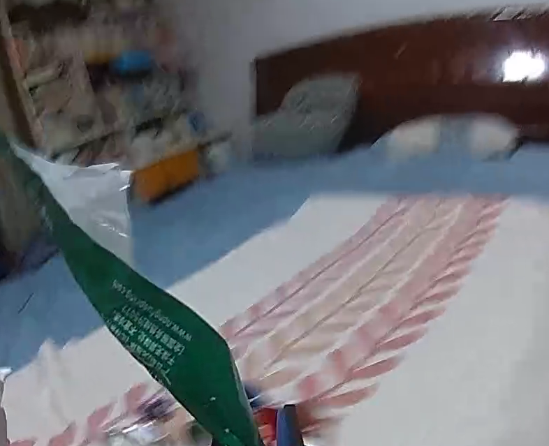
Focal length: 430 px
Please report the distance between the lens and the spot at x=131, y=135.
The camera is 2676 millimetres from the spot at x=131, y=135.
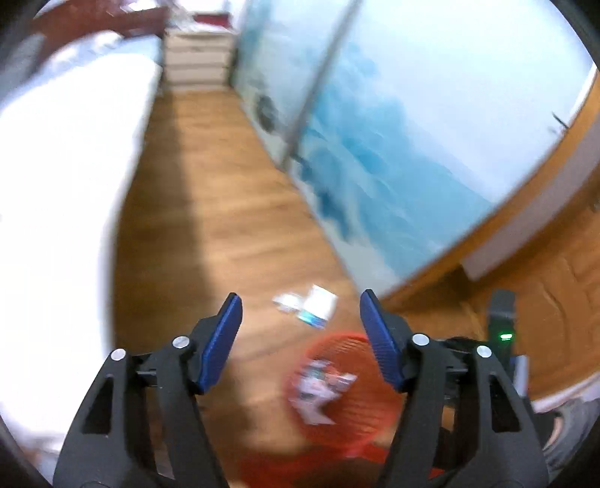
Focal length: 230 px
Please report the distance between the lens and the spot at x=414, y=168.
The camera is 535 millimetres from the spot at x=414, y=168.
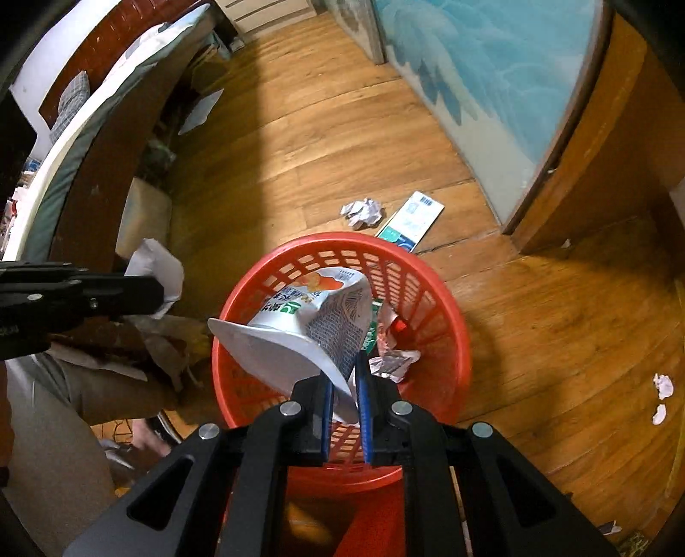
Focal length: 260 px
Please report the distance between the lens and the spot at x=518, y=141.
The camera is 276 millimetres from the spot at x=518, y=141.
